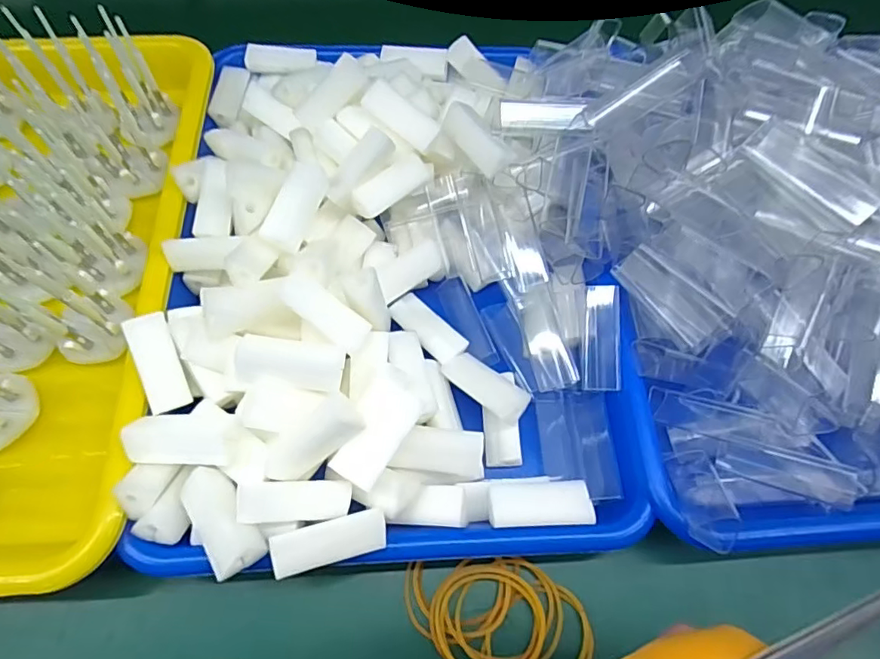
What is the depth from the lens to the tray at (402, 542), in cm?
29.3
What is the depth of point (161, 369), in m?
0.243
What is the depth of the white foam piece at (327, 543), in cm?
21.5
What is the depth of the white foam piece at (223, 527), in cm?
21.9
